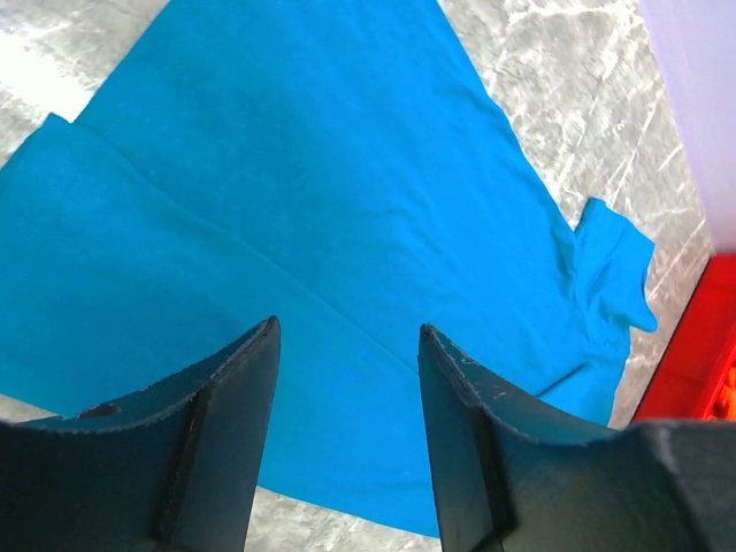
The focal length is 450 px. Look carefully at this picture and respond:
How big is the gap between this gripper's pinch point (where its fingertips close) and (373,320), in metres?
0.173

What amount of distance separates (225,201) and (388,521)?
11.42 inches

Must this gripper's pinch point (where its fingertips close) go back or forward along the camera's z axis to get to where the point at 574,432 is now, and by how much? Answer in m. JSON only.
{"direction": "back", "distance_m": 0.083}

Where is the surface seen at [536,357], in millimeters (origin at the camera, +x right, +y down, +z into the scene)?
(170, 78, 447)

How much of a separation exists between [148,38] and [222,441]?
202 millimetres

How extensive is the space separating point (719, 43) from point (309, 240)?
45.8 centimetres

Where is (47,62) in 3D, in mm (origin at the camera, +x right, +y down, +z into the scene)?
(-138, -93, 192)

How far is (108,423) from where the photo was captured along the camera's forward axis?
0.064 metres

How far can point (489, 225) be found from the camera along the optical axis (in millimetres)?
372

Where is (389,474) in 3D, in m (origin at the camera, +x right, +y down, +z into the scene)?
(0.018, 0.157, 0.360)

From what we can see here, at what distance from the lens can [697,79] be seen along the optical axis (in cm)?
47.6

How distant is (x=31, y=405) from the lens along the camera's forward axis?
0.700 ft

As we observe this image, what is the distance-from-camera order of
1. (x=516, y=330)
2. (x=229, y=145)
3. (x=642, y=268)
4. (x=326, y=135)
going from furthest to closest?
1. (x=642, y=268)
2. (x=516, y=330)
3. (x=326, y=135)
4. (x=229, y=145)

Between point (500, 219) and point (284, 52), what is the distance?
0.218m

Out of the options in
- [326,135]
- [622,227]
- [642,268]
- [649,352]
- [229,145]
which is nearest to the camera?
[229,145]

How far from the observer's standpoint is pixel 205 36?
0.224 m

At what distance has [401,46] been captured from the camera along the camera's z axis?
0.951 ft

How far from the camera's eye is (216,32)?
22.6 cm

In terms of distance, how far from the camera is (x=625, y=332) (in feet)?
1.771

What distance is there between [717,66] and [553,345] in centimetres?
32.8

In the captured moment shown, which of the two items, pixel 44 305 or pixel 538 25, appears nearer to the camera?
pixel 44 305

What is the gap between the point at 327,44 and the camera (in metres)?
0.261

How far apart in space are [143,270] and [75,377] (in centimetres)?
6.2

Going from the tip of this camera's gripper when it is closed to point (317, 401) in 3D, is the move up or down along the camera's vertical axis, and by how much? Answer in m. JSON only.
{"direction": "down", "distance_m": 0.066}

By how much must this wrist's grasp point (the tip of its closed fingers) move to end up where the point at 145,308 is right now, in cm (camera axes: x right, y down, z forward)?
(-10.9, -0.2, 8.4)

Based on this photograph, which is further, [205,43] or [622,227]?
[622,227]

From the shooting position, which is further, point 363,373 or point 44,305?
point 363,373
